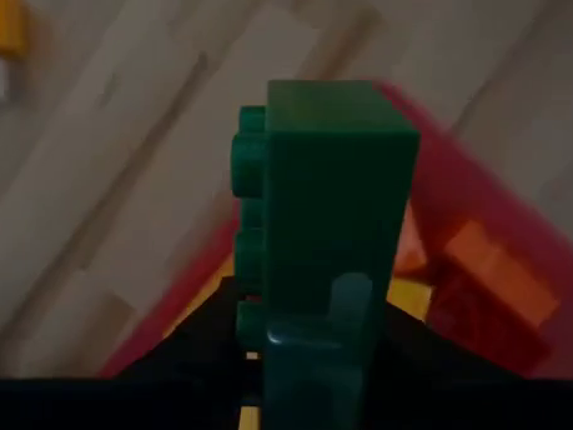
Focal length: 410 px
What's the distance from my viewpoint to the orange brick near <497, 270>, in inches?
8.0in
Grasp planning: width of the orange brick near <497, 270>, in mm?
21mm
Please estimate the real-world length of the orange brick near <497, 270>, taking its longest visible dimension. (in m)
0.062m
